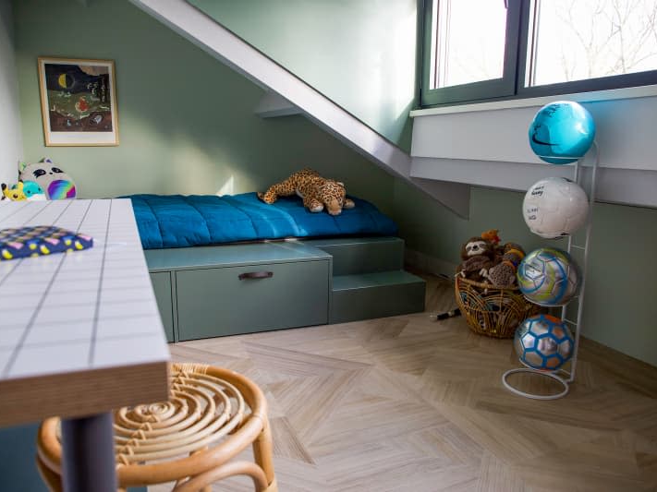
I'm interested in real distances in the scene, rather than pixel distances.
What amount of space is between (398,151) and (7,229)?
2375mm

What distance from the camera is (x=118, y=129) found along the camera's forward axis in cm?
384

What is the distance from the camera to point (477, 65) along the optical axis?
272cm

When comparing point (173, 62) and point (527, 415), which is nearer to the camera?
point (527, 415)

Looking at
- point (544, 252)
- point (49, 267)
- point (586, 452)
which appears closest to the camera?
point (49, 267)

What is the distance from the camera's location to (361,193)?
4.46 m

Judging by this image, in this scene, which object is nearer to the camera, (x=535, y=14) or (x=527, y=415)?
(x=527, y=415)

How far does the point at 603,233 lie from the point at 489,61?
101cm

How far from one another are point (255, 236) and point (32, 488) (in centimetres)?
214

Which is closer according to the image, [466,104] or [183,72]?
[466,104]

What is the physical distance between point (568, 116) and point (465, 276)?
3.57 ft

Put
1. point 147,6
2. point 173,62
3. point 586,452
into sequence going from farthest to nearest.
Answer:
point 173,62, point 147,6, point 586,452

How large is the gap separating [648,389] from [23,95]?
4.01 meters

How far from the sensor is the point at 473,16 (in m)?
2.73

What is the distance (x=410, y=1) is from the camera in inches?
116

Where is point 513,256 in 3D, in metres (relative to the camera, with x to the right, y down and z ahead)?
(0.92, 0.05, 2.61)

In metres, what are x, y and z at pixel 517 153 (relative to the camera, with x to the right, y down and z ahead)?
(0.82, -0.40, 2.28)

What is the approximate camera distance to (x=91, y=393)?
0.46m

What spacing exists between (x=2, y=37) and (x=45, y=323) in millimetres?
3315

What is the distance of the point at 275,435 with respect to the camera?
70.1 inches

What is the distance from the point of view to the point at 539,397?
202cm

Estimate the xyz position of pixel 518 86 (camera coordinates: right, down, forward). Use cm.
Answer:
(87, -73, 239)

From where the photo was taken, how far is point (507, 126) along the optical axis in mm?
2320
